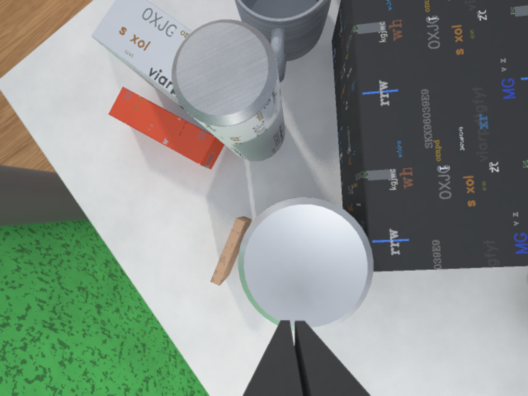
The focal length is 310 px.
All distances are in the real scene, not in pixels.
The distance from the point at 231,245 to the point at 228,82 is 13 cm.
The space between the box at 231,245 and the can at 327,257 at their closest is 1 cm.
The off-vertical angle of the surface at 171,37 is 90 deg.
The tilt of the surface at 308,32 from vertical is 2 deg.
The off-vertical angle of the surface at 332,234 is 90 deg.
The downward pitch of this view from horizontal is 84 deg.
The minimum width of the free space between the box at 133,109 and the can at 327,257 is 7 cm.
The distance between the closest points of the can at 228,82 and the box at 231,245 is 5 cm.
